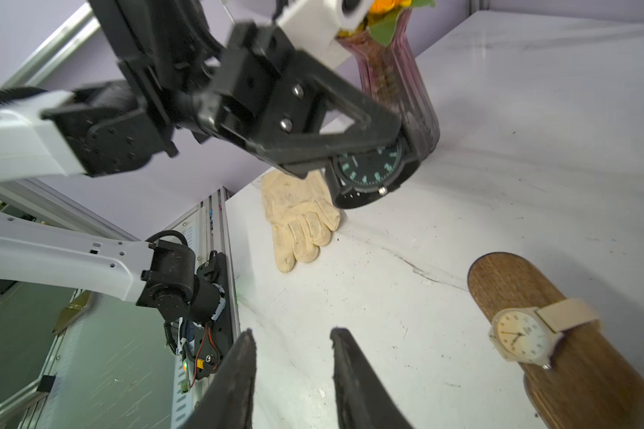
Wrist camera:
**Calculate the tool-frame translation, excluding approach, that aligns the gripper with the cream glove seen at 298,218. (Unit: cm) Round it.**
1 centimetre to the right, then 14 centimetres down

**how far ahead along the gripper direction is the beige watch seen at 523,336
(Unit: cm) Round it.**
5 centimetres

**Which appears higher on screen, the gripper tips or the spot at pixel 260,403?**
the gripper tips

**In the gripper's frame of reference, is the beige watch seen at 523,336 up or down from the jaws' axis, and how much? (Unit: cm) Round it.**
7 centimetres down

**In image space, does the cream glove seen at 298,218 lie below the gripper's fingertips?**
no

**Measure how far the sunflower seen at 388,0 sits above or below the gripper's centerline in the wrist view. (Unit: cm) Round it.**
14 centimetres up

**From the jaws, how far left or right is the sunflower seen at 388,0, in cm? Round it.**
9 centimetres to the right

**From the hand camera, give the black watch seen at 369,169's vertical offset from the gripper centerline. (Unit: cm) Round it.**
4 centimetres up

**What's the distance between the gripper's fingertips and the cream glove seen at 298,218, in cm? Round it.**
36 centimetres

